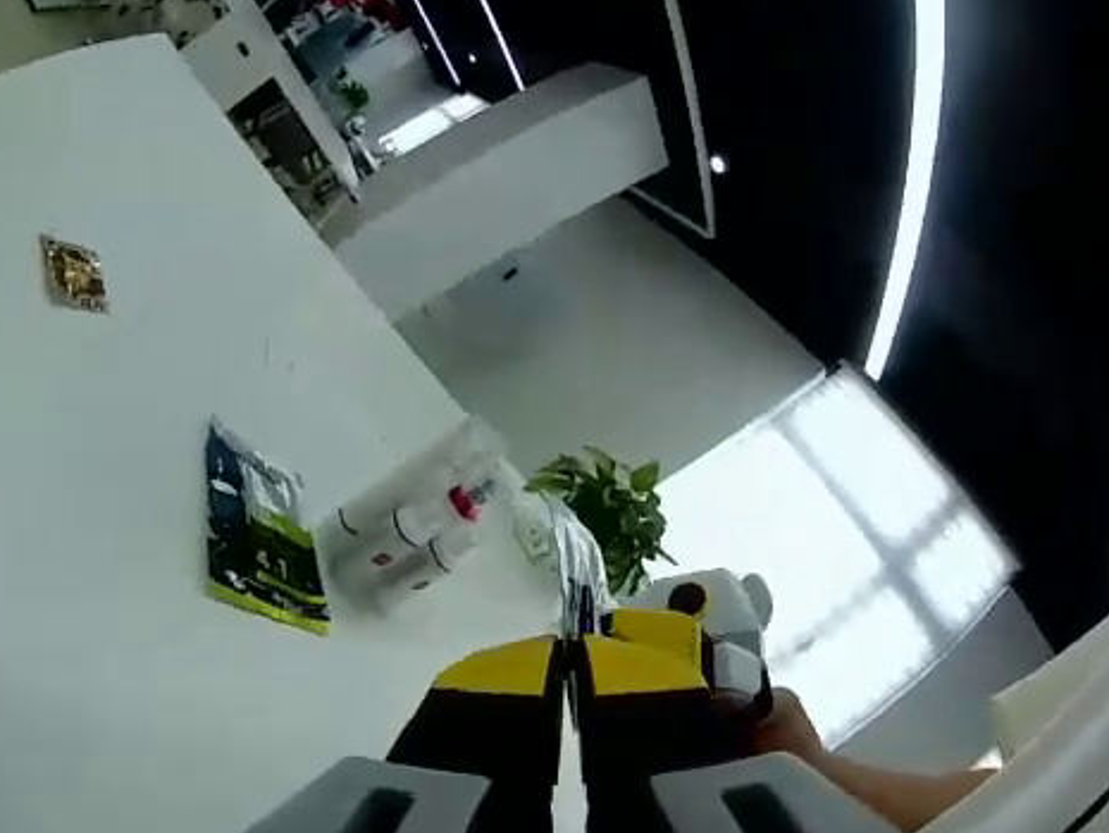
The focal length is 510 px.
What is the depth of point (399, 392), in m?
0.921
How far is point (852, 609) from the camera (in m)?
2.107
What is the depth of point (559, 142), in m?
2.594
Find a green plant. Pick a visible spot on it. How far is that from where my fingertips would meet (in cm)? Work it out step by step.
Where the fingertips would meet: pixel (551, 600), depth ≈ 12.4 cm
Green plant: pixel (616, 500), depth ≈ 116.0 cm
Forward = object depth - fingertip depth = 116.0 - 12.4 = 103.6 cm
Right of the fingertips ≈ 13.1 cm
Down from the fingertips ≈ 16.9 cm
Distance = sqrt(forward^2 + right^2 + down^2) = sqrt(103.6^2 + 13.1^2 + 16.9^2) = 105.8 cm
